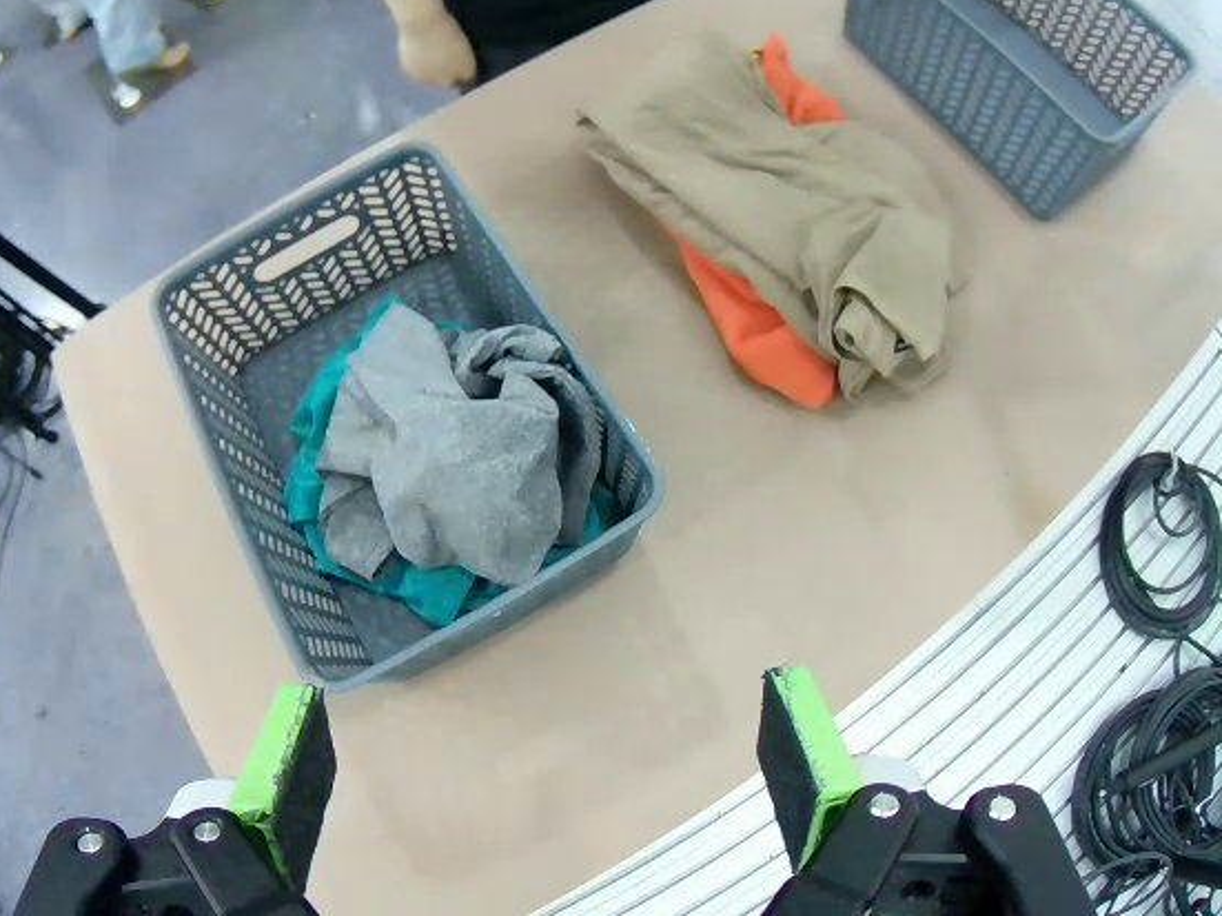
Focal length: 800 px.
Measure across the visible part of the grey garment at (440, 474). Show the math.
True size ≈ 13.5 cm
Edge pixels: (436, 565), (447, 346)
Size in pixels = √((447 − 436)² + (565 − 346)²) = 219 px
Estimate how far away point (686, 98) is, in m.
0.57
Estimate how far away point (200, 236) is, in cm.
174.7
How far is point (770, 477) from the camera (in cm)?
54.5
